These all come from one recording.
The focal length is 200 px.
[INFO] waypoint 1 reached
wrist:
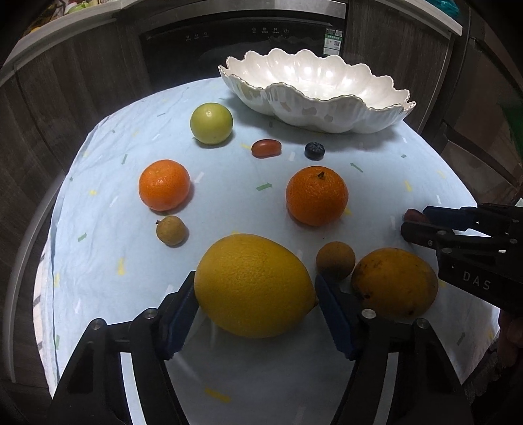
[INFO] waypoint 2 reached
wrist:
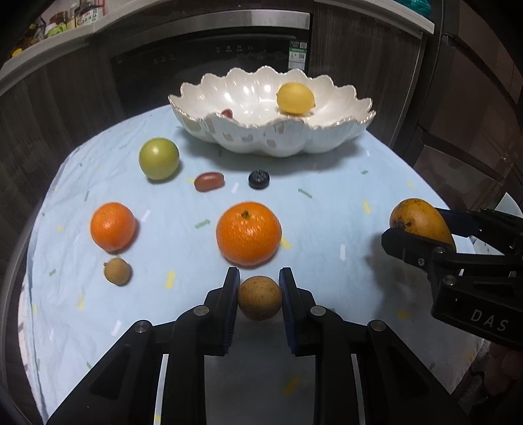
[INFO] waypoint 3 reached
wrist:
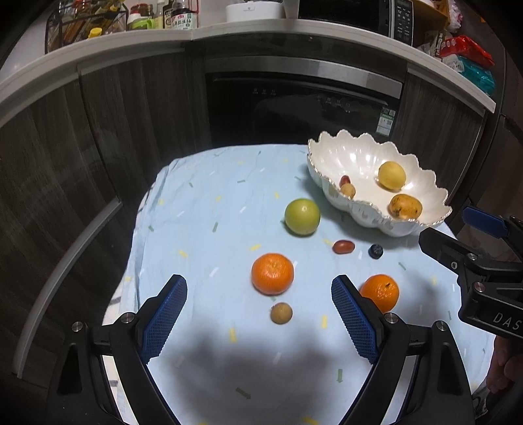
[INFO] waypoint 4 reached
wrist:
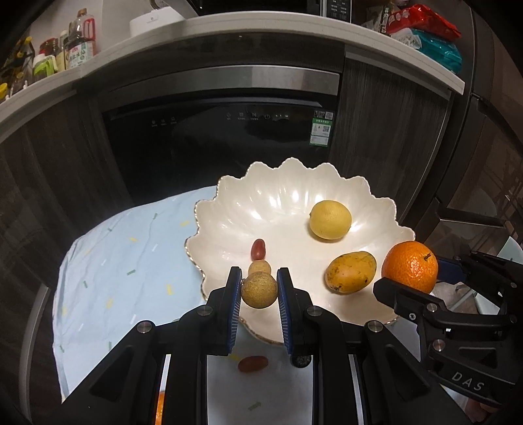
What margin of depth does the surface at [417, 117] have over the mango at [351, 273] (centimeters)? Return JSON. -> {"answer_cm": 11.7}
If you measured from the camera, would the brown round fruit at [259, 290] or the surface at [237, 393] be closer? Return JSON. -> {"answer": "brown round fruit at [259, 290]"}
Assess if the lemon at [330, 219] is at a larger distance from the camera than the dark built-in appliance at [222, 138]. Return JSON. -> {"answer": false}
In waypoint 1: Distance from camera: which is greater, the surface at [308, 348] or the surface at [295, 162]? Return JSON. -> {"answer": "surface at [295, 162]"}
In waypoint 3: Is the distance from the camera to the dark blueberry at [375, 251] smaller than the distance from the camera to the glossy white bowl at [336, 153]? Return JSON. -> {"answer": true}
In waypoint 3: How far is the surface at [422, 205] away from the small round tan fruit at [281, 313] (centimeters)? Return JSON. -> {"answer_cm": 34.0}
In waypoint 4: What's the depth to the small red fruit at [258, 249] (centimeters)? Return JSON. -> {"answer_cm": 25.4}
